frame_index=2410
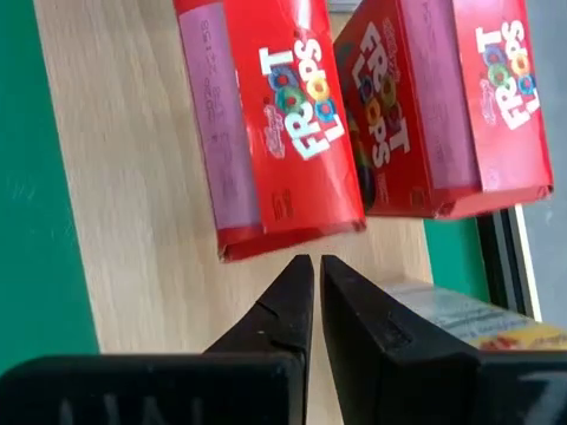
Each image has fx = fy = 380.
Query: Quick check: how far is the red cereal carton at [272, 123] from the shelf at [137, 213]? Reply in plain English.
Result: Somewhere around 14.0 cm.
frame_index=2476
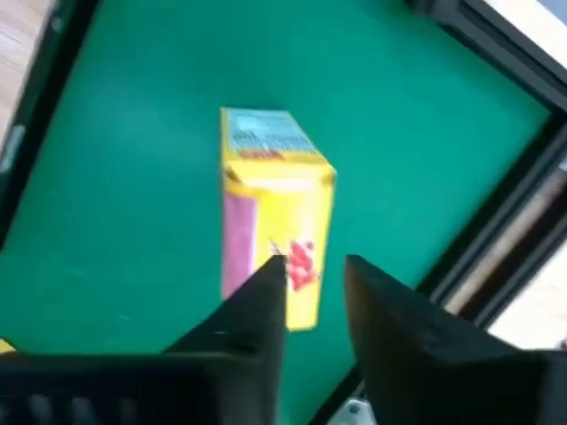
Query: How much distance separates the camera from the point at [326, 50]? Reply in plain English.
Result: 23.3 cm from the camera.
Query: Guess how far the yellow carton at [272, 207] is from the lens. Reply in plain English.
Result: Roughly 13.5 cm from the viewpoint.
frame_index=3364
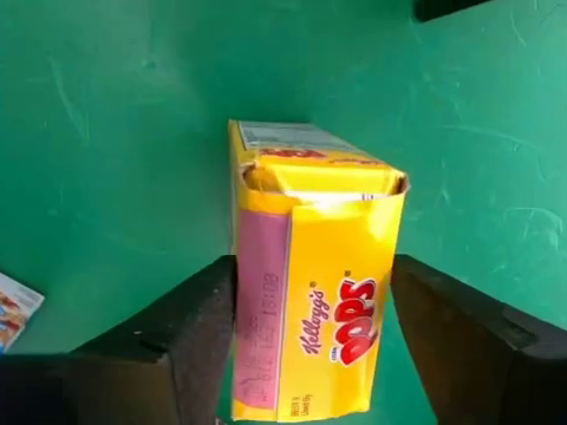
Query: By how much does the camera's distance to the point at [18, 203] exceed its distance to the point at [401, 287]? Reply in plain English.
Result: 10.4 cm.
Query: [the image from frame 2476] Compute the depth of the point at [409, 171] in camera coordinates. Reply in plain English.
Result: The camera is 27.3 cm from the point at [409, 171].
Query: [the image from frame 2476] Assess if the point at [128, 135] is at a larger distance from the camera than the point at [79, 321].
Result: no
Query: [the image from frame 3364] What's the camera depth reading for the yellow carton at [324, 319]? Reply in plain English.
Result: 9.6 cm or so.
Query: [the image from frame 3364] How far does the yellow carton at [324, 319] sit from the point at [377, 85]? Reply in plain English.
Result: The distance is about 14.6 cm.
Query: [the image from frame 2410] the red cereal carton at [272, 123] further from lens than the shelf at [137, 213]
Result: no
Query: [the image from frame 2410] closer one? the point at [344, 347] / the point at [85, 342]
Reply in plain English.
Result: I'd say the point at [344, 347].
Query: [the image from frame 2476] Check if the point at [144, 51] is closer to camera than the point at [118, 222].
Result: yes
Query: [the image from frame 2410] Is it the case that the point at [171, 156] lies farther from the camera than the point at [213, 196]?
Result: yes
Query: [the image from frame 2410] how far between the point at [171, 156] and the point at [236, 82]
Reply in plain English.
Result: About 12.9 cm apart.
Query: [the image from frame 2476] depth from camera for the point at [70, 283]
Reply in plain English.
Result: Its depth is about 28.4 cm.
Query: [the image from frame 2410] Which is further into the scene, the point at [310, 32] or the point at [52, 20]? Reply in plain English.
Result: The farther one is the point at [52, 20].
